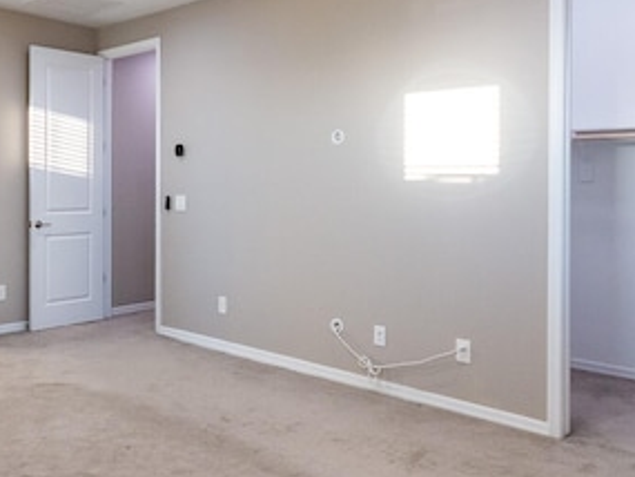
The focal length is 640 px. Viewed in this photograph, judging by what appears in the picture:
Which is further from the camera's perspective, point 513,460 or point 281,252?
point 281,252

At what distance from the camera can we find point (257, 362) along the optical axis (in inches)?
189

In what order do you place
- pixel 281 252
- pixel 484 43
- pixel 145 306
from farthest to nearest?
pixel 145 306 > pixel 281 252 > pixel 484 43

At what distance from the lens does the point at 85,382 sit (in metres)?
4.00

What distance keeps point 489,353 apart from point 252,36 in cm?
272

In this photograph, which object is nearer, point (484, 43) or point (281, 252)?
point (484, 43)

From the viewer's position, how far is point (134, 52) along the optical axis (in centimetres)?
556

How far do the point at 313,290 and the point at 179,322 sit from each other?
1.39m

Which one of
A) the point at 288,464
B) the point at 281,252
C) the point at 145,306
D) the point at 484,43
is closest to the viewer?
the point at 288,464

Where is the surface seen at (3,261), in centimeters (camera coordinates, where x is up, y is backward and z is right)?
(-21, -503, -269)

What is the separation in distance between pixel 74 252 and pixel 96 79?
5.45 feet

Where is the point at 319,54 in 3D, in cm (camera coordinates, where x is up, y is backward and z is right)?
(128, -447, -1)

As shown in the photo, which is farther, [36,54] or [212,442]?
[36,54]

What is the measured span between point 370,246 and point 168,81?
2319mm

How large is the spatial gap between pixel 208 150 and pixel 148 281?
204 centimetres

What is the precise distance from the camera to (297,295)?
15.3 ft

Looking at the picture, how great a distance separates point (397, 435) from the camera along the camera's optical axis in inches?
140

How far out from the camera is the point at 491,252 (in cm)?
391

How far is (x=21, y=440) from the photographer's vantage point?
9.90ft

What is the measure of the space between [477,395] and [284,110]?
2.25m

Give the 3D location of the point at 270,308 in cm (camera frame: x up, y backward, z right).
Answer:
(-52, -479, -38)

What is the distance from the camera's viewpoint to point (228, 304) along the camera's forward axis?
5021 millimetres

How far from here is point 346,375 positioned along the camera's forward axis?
4426mm
